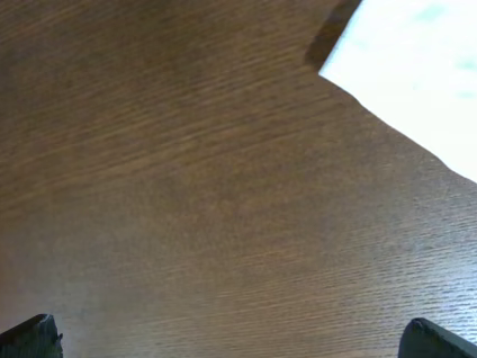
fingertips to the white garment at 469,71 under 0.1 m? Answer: No.
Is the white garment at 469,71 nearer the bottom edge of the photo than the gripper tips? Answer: No.
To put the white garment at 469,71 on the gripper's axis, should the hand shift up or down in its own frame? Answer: Up.
